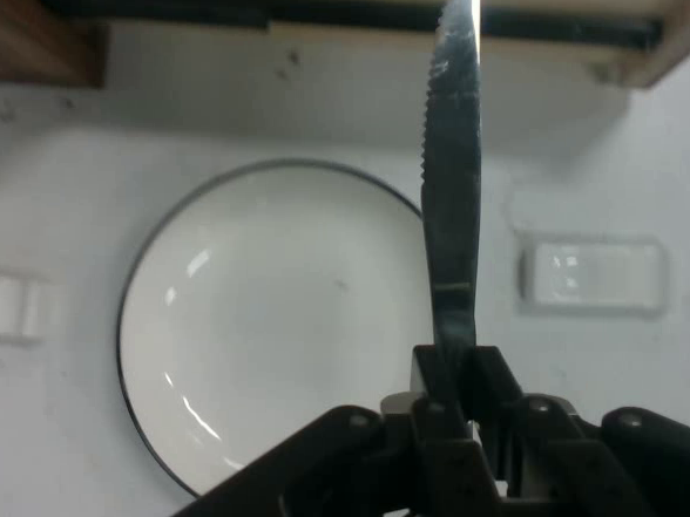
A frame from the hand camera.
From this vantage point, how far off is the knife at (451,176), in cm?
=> Looks like 17.3 cm.
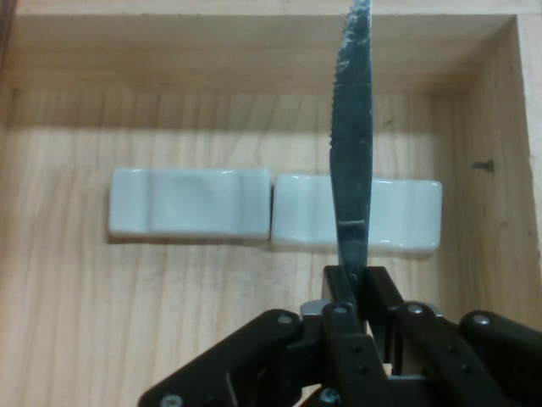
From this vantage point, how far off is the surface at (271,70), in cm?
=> Looks like 34.7 cm.
